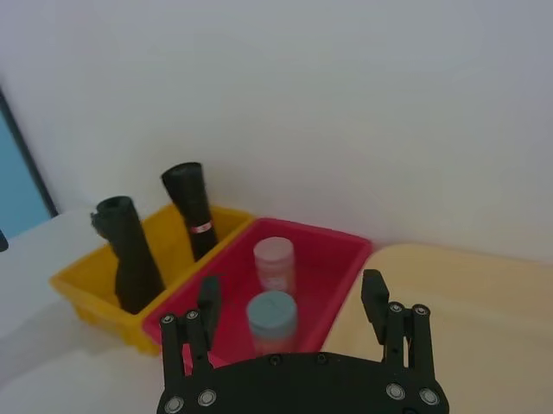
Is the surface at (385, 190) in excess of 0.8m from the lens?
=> No
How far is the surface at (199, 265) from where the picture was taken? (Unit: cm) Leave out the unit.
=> 42.8
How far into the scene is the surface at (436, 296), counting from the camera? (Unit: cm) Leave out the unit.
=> 41.2
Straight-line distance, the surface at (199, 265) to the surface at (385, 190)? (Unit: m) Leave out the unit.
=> 0.249
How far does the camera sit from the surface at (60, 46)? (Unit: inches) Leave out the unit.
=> 22.7
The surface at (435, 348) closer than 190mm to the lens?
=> No
